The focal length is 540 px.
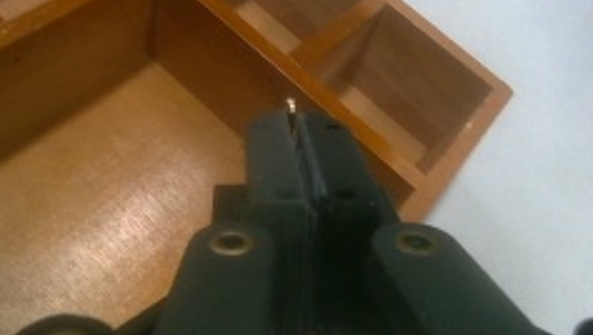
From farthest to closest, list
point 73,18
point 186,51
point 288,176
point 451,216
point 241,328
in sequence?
point 451,216, point 186,51, point 73,18, point 288,176, point 241,328

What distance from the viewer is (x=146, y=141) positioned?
0.670ft

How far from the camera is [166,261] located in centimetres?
18.7

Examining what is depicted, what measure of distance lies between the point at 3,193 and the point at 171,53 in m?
0.082

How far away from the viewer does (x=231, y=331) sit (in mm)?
58

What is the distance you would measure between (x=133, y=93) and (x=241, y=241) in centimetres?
15.5

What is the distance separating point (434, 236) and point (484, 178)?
19.3 centimetres

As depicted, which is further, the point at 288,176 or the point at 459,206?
the point at 459,206

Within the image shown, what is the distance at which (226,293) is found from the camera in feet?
0.207

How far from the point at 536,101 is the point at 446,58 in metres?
0.105

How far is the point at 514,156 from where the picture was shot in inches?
10.64

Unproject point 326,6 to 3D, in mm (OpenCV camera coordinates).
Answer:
(13, -70, 231)

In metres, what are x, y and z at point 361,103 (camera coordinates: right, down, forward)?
(0.029, -0.029, 0.250)

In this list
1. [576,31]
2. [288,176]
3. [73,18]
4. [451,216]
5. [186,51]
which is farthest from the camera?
[576,31]

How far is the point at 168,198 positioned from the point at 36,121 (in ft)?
0.181

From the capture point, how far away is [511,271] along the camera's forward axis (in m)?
0.238

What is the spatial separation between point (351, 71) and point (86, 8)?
0.121 meters

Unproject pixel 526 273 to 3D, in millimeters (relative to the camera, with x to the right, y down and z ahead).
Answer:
(94, 43, 240)

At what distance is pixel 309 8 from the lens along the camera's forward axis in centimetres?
23.8

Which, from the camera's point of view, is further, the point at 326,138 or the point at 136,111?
the point at 136,111

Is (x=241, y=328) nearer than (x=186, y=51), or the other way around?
(x=241, y=328)

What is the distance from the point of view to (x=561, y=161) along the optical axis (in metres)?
0.280

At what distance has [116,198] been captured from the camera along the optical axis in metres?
0.190
